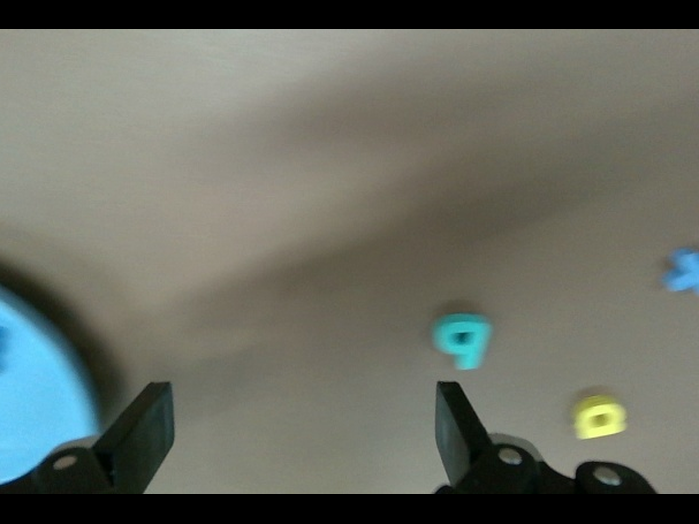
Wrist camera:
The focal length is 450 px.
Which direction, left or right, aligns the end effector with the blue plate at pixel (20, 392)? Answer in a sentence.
For the blue plate at pixel (20, 392), it's left.
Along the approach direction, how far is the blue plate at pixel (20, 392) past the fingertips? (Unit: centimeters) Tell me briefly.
About 8.7 centimetres along the axis.
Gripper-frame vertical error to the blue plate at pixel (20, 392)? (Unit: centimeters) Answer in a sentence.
That's 4.3 centimetres down, gripper frame.
